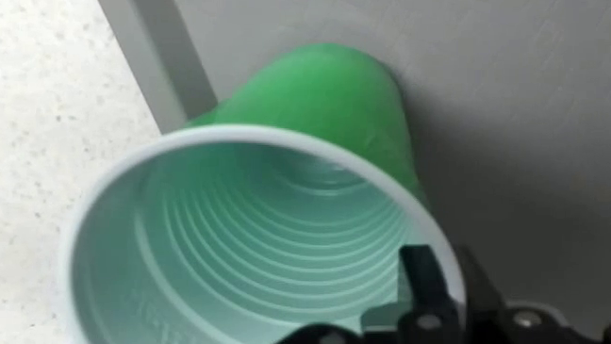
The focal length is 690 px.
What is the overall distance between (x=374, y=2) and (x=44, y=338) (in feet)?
0.703

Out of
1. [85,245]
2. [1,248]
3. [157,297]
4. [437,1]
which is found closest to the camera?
[85,245]

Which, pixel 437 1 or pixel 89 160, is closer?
pixel 437 1

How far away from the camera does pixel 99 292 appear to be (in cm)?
16.8

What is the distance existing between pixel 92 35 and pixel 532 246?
0.610 feet

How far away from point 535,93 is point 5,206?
0.219m

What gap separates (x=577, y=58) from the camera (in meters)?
0.239

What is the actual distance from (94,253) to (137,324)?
0.083ft

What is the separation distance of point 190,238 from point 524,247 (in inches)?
5.35

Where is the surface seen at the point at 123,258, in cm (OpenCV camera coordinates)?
(-4.7, 2.3, 17.8)

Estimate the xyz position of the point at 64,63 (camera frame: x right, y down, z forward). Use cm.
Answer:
(-9.2, -4.1, 26.6)

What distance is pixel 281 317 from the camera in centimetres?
20.4

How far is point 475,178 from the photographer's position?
0.852 ft

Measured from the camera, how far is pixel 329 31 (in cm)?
24.6

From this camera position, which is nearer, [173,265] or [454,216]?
[173,265]

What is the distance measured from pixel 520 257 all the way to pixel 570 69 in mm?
76

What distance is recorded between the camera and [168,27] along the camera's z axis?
9.73 inches

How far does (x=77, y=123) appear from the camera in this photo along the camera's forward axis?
0.903 feet

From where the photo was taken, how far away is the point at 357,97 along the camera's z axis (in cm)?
18.6

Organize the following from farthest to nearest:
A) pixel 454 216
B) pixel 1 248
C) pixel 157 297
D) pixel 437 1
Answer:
pixel 1 248
pixel 454 216
pixel 437 1
pixel 157 297

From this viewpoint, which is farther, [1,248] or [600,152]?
[1,248]

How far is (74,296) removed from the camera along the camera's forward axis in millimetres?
159

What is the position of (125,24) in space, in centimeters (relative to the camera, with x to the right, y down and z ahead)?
(-6.1, -5.0, 24.0)
